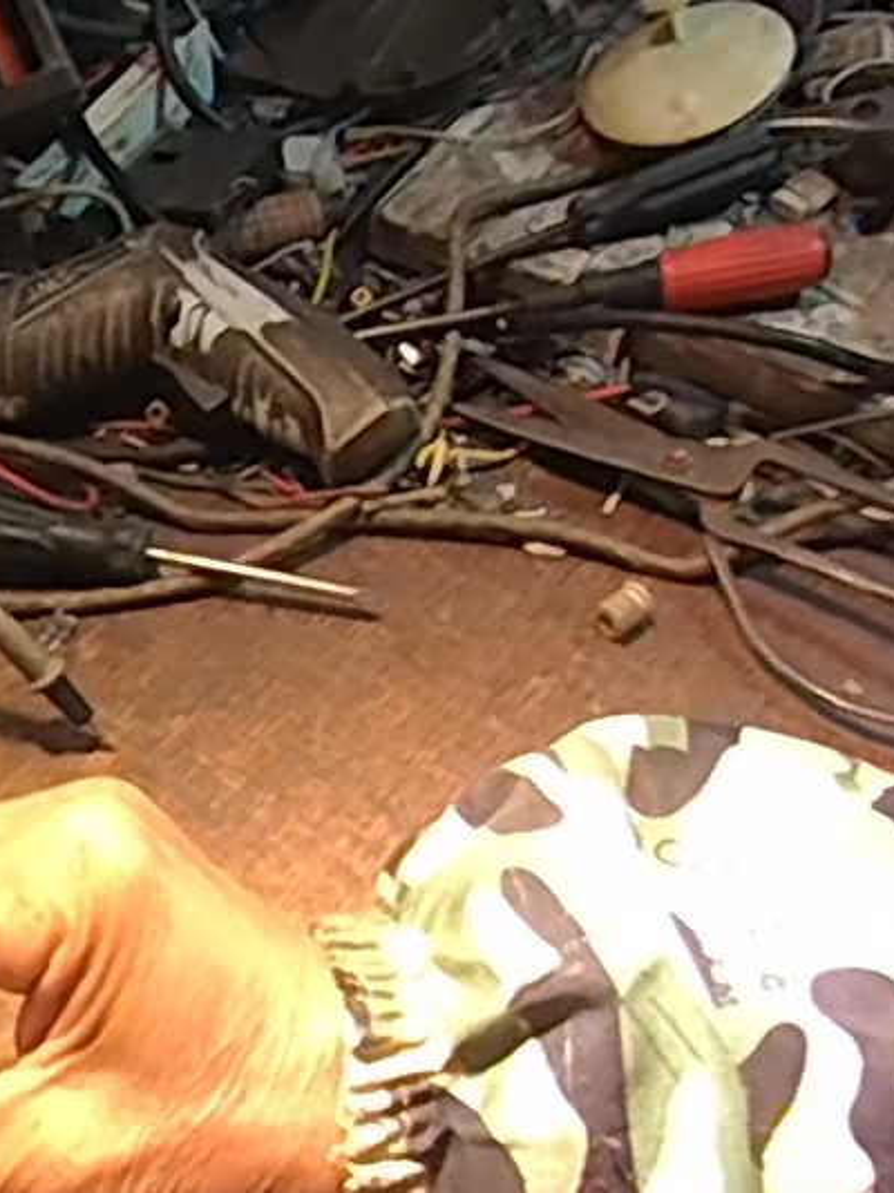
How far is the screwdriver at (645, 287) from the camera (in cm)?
48.8
